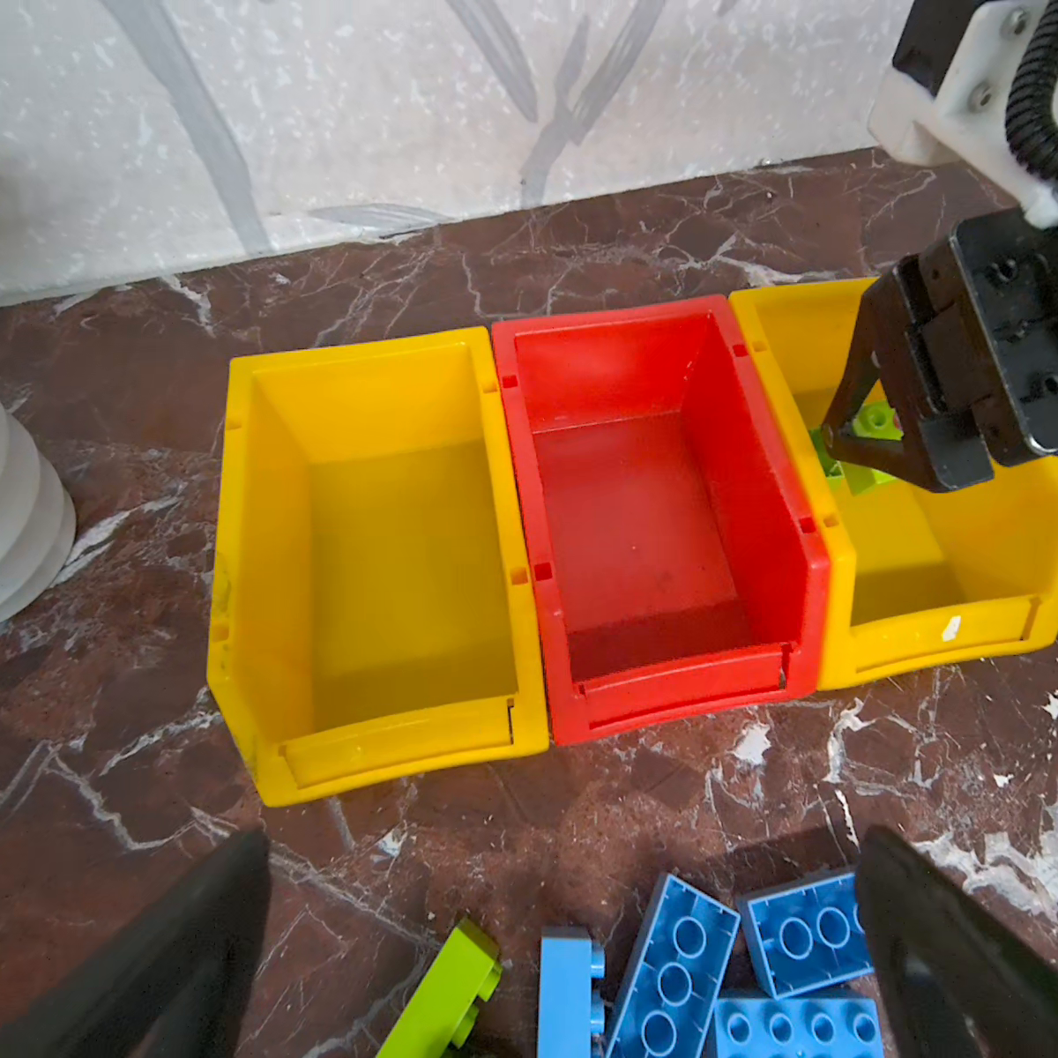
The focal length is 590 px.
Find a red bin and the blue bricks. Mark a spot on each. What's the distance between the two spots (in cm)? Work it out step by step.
Red bin: at (812, 567), depth ≈ 24.0 cm
Blue bricks: at (675, 971), depth ≈ 23.4 cm
Offset in the image plane ≈ 15.9 cm
Depth offset = 24.0 − 23.4 = 0.6 cm
Total distance = √(offset in the image plane² + depth offset²) = √(15.9² + 0.6²) = 15.9 cm
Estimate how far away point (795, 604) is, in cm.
25.5
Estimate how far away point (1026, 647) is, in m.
0.278
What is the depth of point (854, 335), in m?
0.212
